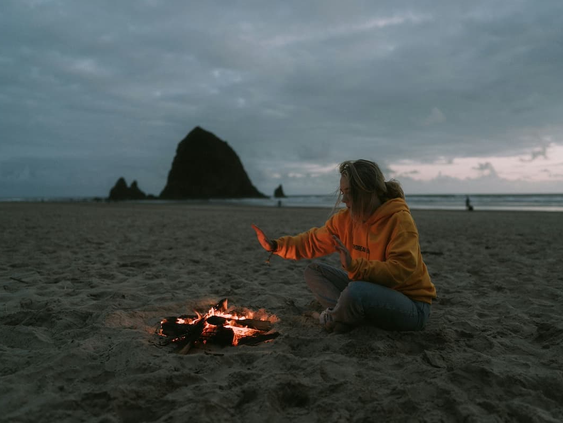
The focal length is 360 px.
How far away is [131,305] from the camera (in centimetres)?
374

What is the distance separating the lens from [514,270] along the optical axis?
18.3 feet

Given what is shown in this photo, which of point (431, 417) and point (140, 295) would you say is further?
point (140, 295)

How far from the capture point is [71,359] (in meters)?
2.47

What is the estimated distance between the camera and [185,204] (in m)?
38.0

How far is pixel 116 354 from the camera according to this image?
101 inches

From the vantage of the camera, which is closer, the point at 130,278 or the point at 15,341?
the point at 15,341

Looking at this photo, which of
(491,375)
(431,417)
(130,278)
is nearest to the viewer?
(431,417)

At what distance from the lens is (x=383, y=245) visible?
2831mm

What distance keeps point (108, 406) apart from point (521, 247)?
27.6 feet

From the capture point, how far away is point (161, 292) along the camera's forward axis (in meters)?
4.30

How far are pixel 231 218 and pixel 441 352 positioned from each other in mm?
13841

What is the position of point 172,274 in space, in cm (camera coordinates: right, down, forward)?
(-157, 91, 520)

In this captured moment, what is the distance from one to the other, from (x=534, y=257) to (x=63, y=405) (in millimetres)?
7365

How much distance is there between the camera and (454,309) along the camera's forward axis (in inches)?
149

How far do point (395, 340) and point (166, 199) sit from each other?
68529 millimetres

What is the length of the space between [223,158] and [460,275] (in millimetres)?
74980

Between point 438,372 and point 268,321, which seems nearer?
point 438,372

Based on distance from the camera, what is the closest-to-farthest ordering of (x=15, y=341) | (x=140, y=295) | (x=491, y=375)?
(x=491, y=375), (x=15, y=341), (x=140, y=295)

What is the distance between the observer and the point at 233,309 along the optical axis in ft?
12.2

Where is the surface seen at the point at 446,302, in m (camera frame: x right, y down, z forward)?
(1.84, 1.02, 4.05)

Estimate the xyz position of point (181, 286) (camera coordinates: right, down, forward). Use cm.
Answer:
(-126, 95, 459)

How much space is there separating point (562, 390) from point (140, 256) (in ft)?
19.6
